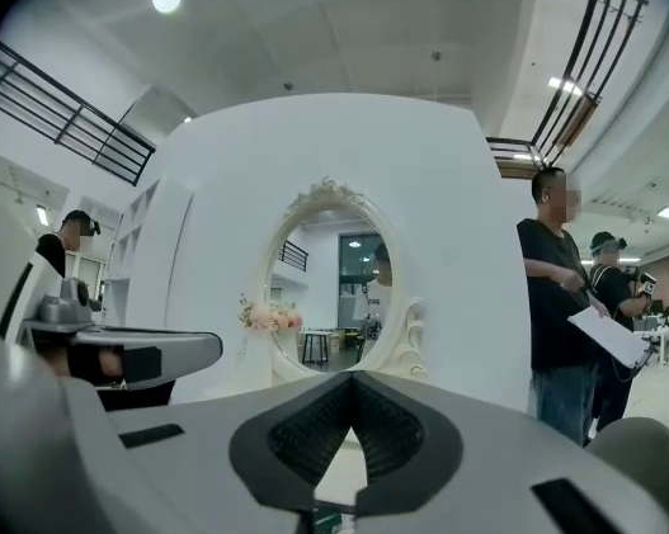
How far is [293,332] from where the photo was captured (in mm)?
691

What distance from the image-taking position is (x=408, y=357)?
1.474ft

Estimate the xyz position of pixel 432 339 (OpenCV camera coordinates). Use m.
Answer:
(0.264, 0.197, 0.458)

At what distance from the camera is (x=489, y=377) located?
379mm

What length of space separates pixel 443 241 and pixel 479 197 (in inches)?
8.71

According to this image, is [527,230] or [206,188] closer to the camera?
[527,230]

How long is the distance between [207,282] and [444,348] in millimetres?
1012

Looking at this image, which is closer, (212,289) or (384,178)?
(384,178)

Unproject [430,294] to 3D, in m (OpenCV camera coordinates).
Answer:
(0.270, 0.077, 0.492)

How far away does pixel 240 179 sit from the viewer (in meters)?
0.946

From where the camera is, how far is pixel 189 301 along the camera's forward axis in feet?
2.902

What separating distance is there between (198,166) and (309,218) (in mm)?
1226

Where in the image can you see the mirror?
(333,292)

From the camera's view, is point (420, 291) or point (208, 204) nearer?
point (420, 291)

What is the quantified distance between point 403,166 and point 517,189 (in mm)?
2504

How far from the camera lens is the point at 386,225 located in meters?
0.561

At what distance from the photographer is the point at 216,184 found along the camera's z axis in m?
1.043

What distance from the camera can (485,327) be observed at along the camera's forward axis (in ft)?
1.382
